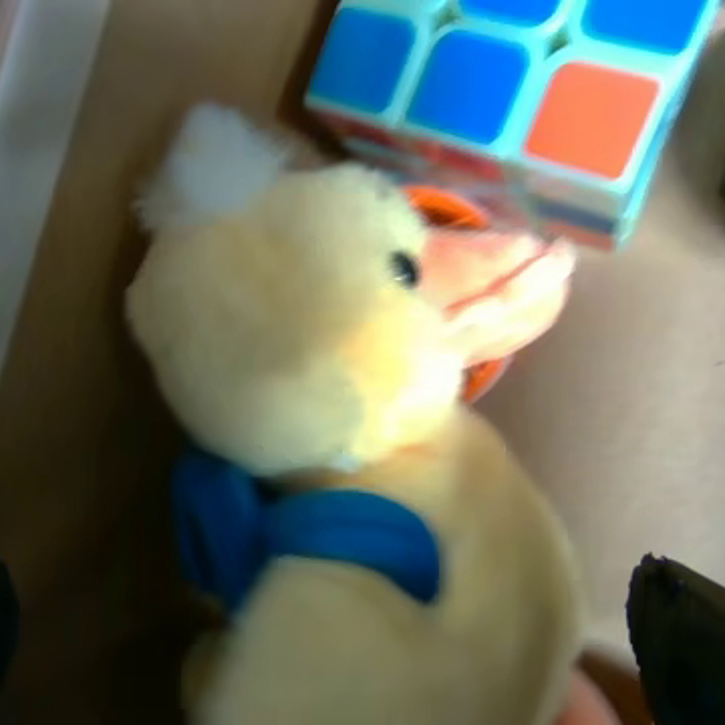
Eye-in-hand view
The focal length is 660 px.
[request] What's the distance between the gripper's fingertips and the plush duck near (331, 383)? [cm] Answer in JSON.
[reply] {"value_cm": 3.1}
